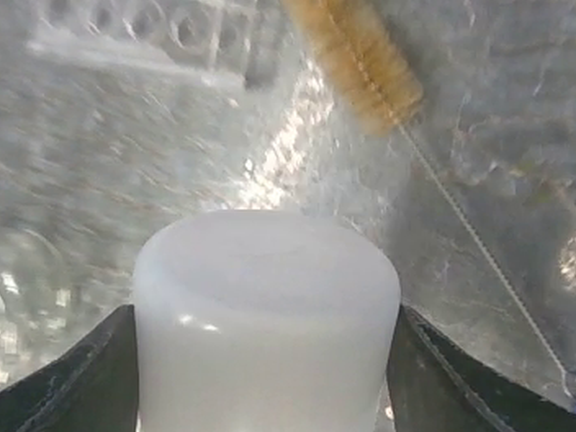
**How far back from the lens is the bottle at (256, 393)?**
5 in

**Check whether the distance from the camera to the surface at (439, 247) exceeds 17 in. Answer yes or no.**
No

**The surface at (135, 256) is how far from the bottle at (256, 393)?**
7 in

